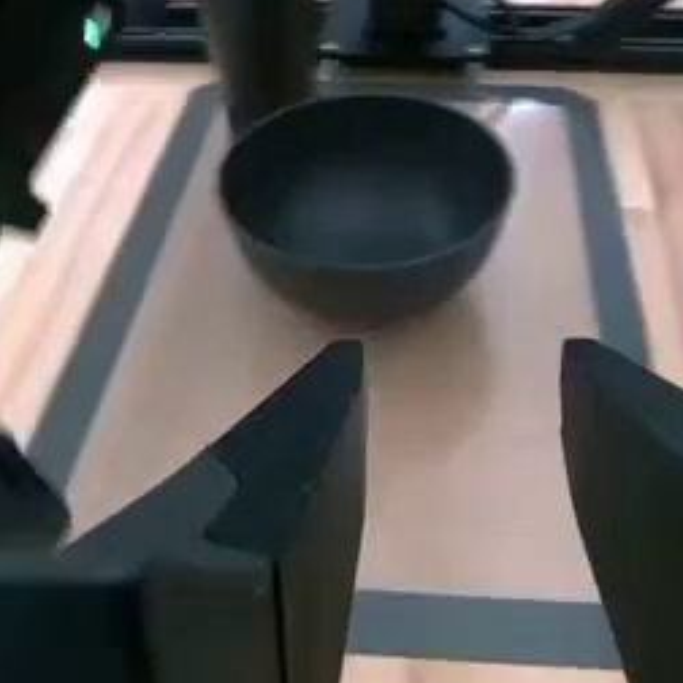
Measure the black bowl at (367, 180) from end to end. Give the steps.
Actual size ≈ 14.1 cm
Opposite edges: (226, 210), (505, 210)
Size in the image = 505 − 226 = 279 px
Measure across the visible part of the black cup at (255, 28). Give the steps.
Actual size ≈ 6.7 cm
Opposite edges: (206, 34), (319, 21)
Size in the image = √((319 − 206)² + (34 − 21)²) = 114 px
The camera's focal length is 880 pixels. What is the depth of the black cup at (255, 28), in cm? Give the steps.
Depth = focal length × actual size / size in the image = 880 × 6.7 / 114 = 51.7 cm
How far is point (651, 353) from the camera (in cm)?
44.7
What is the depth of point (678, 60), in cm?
65.9
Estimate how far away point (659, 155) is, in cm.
58.1
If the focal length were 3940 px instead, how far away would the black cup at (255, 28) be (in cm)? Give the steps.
Depth = focal length × actual size / size in the image = 3940 × 6.7 / 114 = 231.6 cm
